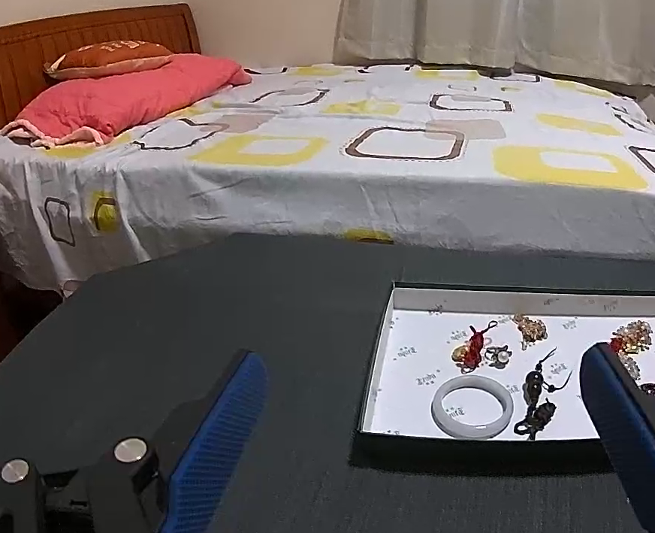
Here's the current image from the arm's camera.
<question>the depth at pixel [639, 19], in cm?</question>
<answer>140.4 cm</answer>
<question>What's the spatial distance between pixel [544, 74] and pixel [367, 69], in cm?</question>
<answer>78.0 cm</answer>
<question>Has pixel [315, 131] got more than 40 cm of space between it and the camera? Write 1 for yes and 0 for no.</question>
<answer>1</answer>
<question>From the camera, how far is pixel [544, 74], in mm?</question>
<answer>1700 mm</answer>
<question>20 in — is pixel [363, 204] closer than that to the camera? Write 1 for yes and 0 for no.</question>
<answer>0</answer>
